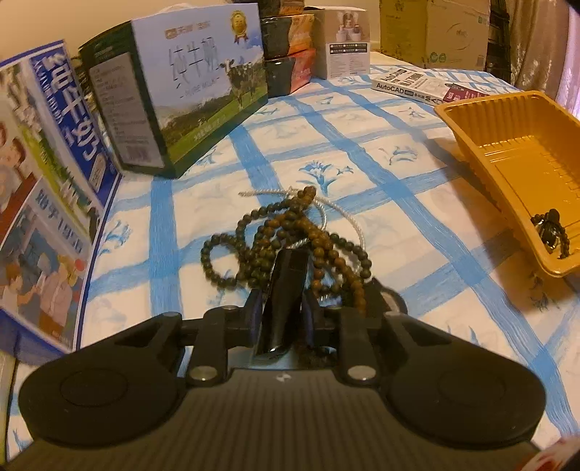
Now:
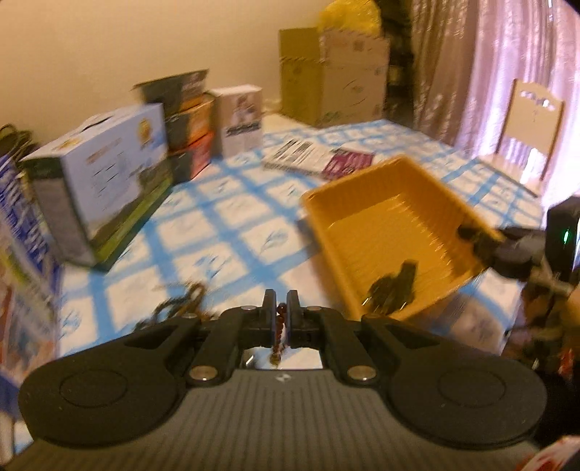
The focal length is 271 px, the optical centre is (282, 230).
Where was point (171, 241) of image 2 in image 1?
[266, 146]
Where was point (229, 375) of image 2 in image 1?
on the gripper
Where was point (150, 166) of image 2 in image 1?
[244, 64]
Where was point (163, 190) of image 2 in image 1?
[257, 97]
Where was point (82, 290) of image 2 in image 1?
[138, 199]
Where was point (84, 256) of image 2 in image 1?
[148, 157]
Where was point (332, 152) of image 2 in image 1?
[448, 85]
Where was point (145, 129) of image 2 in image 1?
[239, 23]
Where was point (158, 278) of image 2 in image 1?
[248, 183]
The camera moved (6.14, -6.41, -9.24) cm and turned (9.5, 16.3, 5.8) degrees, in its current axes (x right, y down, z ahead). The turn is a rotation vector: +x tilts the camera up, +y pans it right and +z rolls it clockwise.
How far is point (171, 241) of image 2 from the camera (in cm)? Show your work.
In image 1: (266, 146)
Lens distortion: too large to triangulate
Estimated depth ≈ 42.1 cm
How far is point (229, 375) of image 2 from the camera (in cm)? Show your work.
In image 1: it moves with the camera, so can't triangulate
Estimated depth ≈ 6.0 cm
